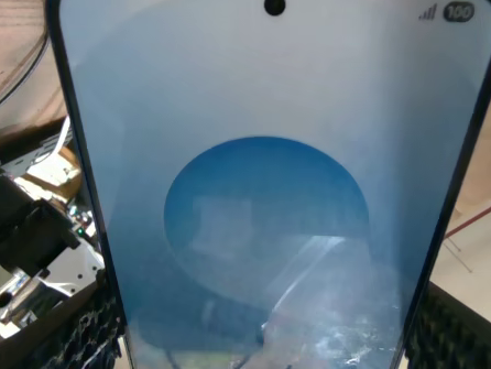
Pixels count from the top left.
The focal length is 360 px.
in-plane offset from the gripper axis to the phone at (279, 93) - 0.4 centimeters right, 5.5 centimeters up.
